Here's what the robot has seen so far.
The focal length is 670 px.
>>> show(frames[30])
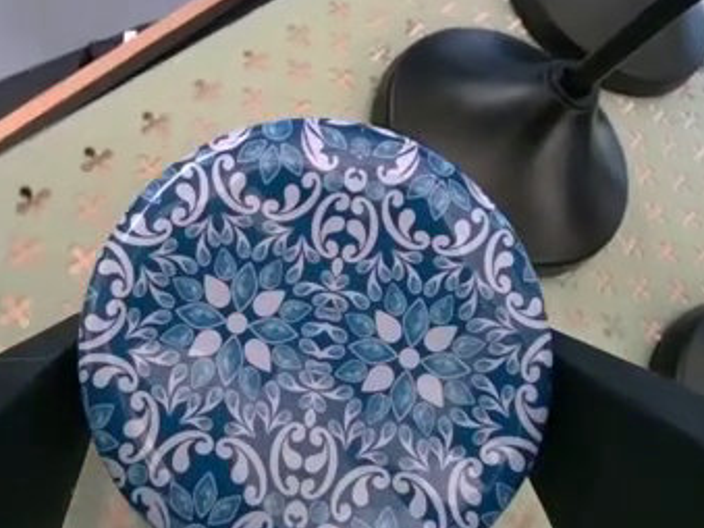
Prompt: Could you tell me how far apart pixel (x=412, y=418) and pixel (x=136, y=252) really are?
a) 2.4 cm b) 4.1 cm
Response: b) 4.1 cm

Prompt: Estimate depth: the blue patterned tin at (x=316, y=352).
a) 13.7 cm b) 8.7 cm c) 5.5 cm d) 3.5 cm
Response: b) 8.7 cm

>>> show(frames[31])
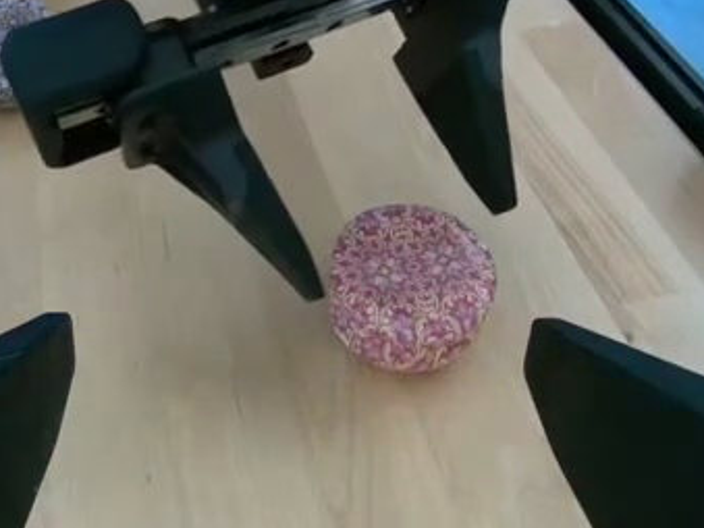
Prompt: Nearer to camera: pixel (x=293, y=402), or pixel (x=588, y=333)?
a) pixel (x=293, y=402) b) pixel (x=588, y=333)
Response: b) pixel (x=588, y=333)

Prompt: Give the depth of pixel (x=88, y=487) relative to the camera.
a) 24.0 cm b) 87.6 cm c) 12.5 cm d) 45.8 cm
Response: a) 24.0 cm

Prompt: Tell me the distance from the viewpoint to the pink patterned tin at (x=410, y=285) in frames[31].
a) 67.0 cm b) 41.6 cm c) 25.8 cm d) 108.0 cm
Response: c) 25.8 cm

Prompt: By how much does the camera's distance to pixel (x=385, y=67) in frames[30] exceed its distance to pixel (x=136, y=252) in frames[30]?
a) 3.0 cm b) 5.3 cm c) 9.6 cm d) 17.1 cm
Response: c) 9.6 cm

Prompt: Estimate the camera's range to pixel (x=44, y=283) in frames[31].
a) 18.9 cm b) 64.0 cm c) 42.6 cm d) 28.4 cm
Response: d) 28.4 cm

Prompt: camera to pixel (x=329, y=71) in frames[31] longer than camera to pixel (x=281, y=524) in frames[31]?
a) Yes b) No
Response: a) Yes

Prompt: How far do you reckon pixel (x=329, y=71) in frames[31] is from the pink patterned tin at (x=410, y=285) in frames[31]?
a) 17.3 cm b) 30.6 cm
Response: a) 17.3 cm

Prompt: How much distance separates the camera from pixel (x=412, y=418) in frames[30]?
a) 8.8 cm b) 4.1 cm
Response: a) 8.8 cm

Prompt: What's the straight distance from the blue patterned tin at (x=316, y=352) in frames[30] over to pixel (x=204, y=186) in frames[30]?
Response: 2.6 cm

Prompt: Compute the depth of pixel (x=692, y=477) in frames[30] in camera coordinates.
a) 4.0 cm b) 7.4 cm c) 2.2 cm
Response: b) 7.4 cm

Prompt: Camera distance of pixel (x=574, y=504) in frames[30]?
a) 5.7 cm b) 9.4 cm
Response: b) 9.4 cm

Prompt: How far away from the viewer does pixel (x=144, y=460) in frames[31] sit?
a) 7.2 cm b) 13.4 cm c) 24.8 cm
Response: c) 24.8 cm

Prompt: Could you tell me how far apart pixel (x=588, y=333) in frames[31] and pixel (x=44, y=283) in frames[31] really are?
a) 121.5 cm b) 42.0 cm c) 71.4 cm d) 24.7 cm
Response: d) 24.7 cm

